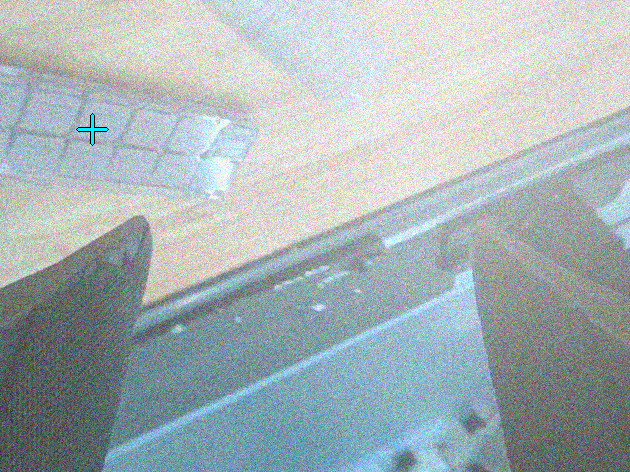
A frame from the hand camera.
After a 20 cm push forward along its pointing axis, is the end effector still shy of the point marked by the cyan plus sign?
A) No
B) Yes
A) No

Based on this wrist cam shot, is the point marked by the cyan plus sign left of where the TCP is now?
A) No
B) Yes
B) Yes

